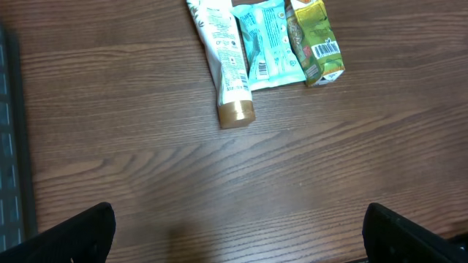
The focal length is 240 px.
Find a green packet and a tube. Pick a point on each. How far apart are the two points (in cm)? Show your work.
Green packet: at (314, 43), depth: about 31.8 cm
Tube: at (213, 18), depth: about 32.9 cm
Offset across the image: about 14.2 cm
Depth offset = 32.9 - 31.8 = 1.1 cm
Straight-line distance = sqrt(offset across the image^2 + depth offset^2) = sqrt(14.2^2 + 1.1^2) = 14.2 cm
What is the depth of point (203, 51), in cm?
35.6
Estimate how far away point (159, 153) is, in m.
0.334
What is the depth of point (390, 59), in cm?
38.8
